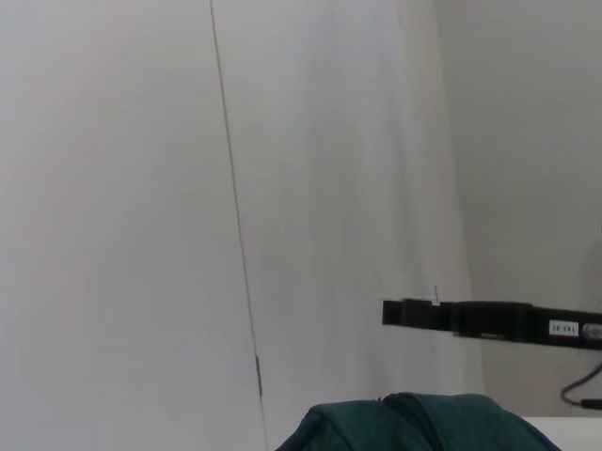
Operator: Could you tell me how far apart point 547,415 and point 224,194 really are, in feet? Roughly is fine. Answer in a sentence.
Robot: It comes to 4 feet.
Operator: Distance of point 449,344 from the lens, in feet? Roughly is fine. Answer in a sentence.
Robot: The camera is 4 feet from point 449,344.
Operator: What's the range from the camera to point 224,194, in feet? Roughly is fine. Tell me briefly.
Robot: Approximately 2 feet.
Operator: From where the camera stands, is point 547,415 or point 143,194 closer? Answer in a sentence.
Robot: Point 143,194 is closer to the camera.
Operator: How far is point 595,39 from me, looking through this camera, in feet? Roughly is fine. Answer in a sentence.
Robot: That's 5 feet.
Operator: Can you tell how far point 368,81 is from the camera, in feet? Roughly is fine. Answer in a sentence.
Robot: I'd say 4 feet.
